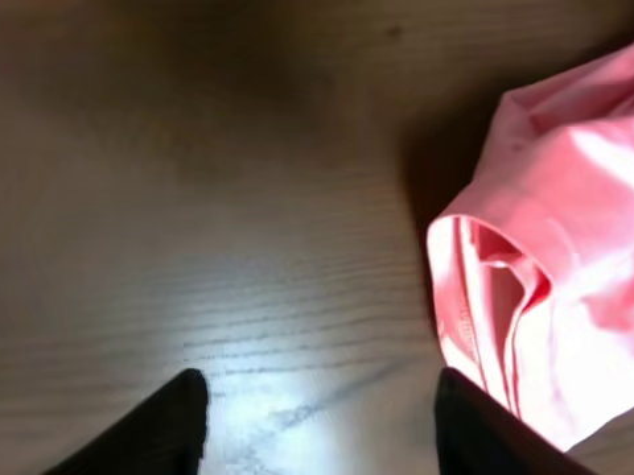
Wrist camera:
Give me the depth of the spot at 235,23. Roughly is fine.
19 centimeters

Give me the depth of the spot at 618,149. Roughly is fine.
18 centimeters

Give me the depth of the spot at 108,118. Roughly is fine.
18 centimeters

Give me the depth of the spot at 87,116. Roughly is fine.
18 centimeters

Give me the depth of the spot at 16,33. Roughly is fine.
17 centimeters

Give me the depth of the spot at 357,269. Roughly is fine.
21 centimeters

